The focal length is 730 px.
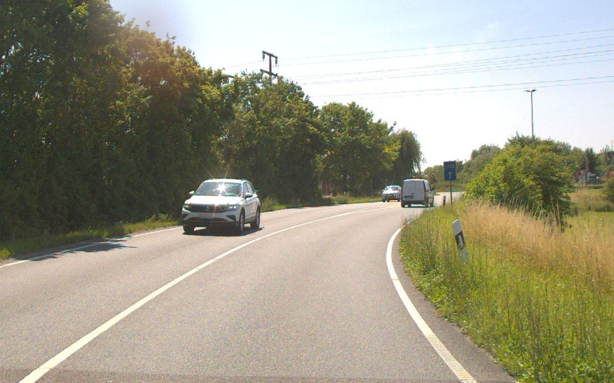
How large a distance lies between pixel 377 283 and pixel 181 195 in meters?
21.0

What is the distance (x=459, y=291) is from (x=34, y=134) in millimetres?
17044

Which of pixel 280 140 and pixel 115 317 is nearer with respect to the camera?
pixel 115 317

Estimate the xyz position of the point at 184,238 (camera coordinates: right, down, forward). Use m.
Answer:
(-3.42, 1.25, 20.42)

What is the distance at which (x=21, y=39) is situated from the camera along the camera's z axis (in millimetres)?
17393

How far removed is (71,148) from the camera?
23.1m

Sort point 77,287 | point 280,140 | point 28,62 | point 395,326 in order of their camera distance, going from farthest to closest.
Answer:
point 280,140, point 28,62, point 77,287, point 395,326

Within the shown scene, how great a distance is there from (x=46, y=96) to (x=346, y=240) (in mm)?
9676

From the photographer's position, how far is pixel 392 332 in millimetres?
8006

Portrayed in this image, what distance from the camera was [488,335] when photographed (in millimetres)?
7305

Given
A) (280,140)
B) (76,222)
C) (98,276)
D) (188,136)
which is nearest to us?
(98,276)

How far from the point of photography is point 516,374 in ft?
20.3

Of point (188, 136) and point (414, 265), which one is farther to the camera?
point (188, 136)

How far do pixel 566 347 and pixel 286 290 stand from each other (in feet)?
19.0

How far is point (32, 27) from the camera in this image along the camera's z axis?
59.9 ft

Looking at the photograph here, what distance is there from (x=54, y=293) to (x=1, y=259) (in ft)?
14.1

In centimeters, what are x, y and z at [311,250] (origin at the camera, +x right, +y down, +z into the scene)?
(10, 137, 1794)

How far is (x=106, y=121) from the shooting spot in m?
25.7

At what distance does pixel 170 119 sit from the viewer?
98.7 ft

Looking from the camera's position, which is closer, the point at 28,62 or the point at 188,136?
the point at 28,62

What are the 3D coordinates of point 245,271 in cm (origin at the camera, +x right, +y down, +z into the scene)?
(-113, 139, 1340)

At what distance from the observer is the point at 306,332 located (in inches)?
312

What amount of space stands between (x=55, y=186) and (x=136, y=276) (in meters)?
10.6
